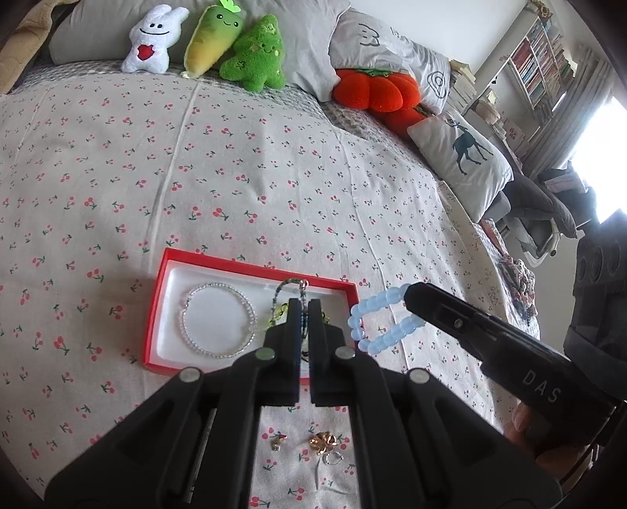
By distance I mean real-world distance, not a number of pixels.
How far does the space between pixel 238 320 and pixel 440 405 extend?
0.160m

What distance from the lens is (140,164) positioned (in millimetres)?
241

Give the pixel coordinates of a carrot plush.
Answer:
[211,39]

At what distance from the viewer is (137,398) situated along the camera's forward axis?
127mm

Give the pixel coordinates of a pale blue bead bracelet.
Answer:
(372, 325)

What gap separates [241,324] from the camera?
0.181 m

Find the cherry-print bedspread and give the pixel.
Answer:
(274, 168)

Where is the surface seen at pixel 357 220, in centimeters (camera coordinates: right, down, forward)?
(8.8, -4.2, 38.5)

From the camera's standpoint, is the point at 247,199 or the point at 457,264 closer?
the point at 247,199

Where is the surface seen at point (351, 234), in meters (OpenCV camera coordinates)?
(0.073, -0.018, 0.358)

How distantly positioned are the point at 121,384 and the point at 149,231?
0.149 metres

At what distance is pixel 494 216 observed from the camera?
29.09 inches

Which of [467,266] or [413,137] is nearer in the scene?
[467,266]

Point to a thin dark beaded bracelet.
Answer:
(292, 285)

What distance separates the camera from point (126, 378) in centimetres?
13.1

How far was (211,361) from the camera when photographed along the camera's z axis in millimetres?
153

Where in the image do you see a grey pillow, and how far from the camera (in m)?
(309,39), 0.474 m

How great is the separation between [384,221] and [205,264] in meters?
0.335

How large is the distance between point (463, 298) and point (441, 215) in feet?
0.711

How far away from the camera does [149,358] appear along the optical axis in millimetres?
123

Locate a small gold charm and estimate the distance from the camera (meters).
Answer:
[277, 441], 0.160 meters

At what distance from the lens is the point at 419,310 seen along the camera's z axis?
12.2cm
